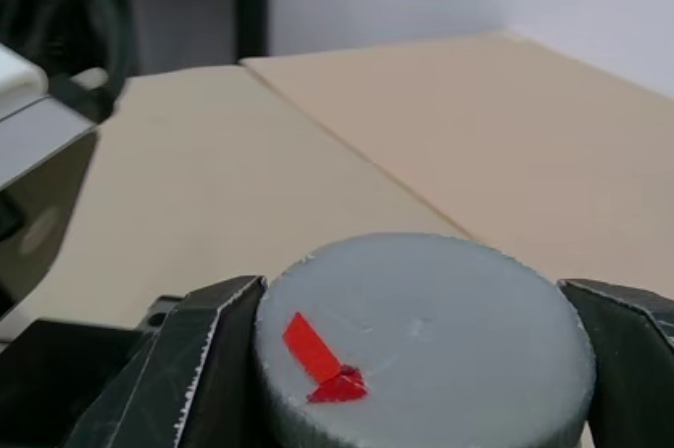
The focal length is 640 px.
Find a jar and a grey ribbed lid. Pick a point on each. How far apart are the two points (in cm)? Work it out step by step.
Jar: at (428, 368), depth ≈ 8.0 cm
Grey ribbed lid: at (471, 352), depth ≈ 8.3 cm
Offset in the image plane ≈ 0.6 cm
Depth offset = 8.3 − 8.0 = 0.3 cm
Total distance = √(offset in the image plane² + depth offset²) = √(0.6² + 0.3²) = 0.7 cm
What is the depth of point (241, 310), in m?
0.085
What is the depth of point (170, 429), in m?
0.060
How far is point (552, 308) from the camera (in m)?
0.091
